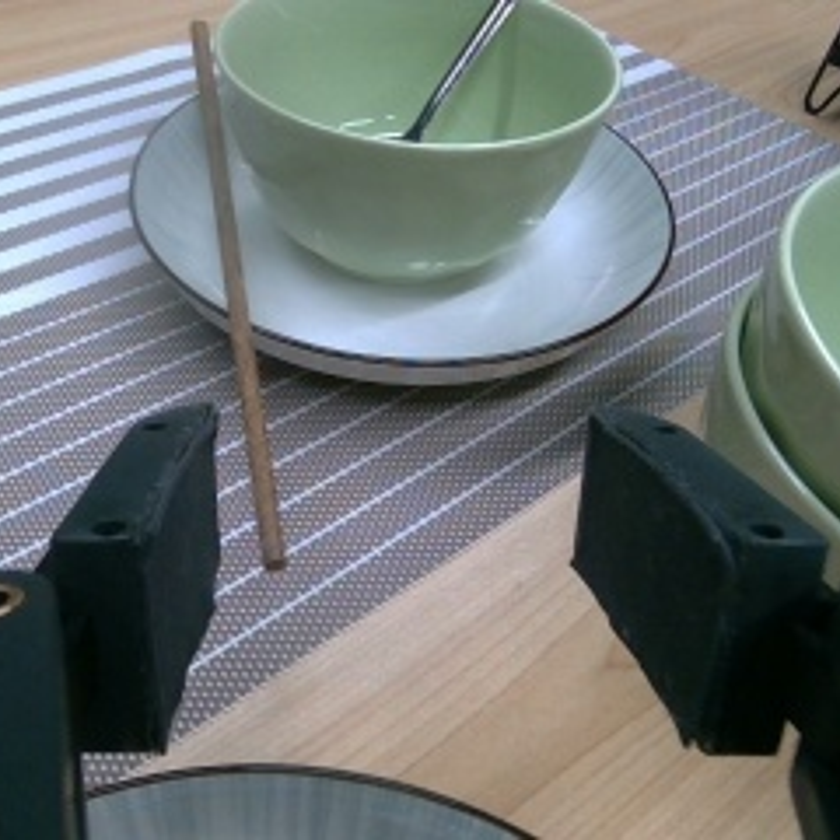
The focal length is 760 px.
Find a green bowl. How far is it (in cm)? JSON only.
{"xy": [411, 211], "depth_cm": 20.7}
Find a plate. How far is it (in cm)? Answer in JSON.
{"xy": [481, 323], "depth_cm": 24.5}
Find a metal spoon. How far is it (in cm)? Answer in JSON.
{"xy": [446, 82], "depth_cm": 26.3}
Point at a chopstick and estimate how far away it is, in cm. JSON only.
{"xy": [239, 323], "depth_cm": 19.8}
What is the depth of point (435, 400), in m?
0.233
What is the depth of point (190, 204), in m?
0.269
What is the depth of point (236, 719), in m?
0.168
